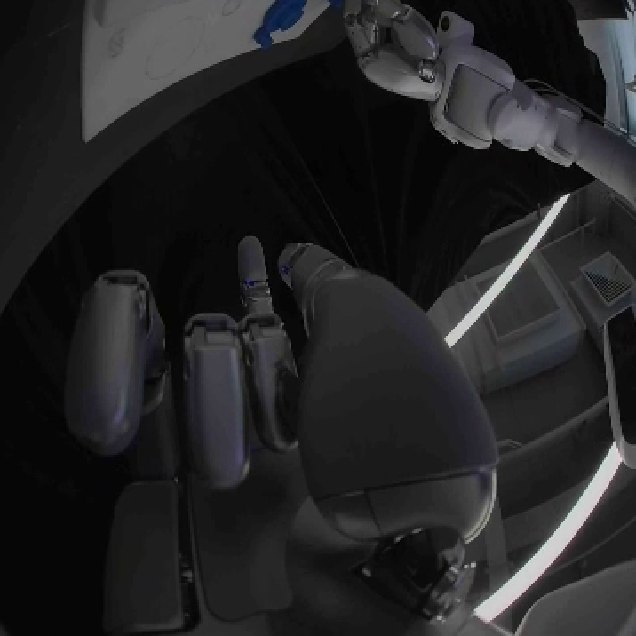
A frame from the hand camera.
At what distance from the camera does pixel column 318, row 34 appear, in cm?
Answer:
36.1 centimeters
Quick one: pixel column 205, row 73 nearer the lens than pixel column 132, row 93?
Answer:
no
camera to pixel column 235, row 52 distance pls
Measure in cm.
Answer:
21.9 centimeters
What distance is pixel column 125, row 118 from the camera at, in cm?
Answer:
16.2 centimeters
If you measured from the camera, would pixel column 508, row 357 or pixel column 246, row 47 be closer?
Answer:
pixel column 246, row 47
